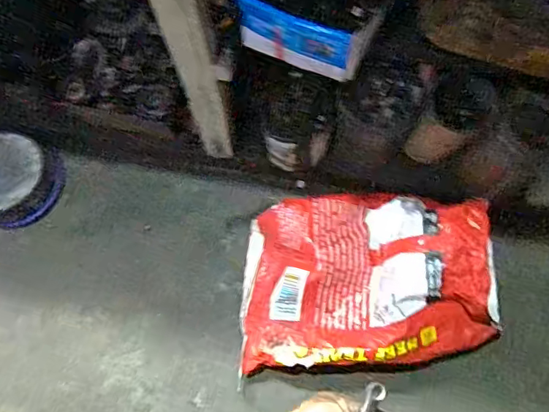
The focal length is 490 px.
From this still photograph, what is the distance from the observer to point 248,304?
109.2 cm

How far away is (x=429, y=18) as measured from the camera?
76.8 cm

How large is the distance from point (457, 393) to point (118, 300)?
808 millimetres

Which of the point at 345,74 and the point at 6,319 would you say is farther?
the point at 6,319

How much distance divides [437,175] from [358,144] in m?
0.182

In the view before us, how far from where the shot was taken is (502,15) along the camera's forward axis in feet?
2.389

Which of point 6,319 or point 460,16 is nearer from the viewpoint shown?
point 460,16

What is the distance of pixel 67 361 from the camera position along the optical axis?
3.632 feet

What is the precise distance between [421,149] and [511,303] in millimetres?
454

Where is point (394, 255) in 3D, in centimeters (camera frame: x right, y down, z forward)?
(25.2, 10.4, 103.0)

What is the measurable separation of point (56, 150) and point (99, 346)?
474 millimetres

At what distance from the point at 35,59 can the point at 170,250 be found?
53.5 centimetres

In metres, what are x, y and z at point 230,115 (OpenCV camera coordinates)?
(-0.096, -0.198, 1.069)

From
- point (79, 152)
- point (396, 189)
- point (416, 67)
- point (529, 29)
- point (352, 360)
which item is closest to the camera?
point (529, 29)

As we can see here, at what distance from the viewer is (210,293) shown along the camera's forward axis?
1150mm

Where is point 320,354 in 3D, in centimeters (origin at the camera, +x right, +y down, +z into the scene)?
(9.2, 30.0, 100.2)

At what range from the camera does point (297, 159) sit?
1.080m

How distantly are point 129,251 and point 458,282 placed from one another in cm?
74.6

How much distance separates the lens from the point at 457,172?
1018mm

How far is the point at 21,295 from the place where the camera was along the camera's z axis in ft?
3.790

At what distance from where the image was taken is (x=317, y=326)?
1.025 m

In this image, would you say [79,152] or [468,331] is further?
[79,152]

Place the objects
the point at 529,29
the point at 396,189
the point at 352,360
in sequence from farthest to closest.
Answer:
the point at 396,189, the point at 352,360, the point at 529,29
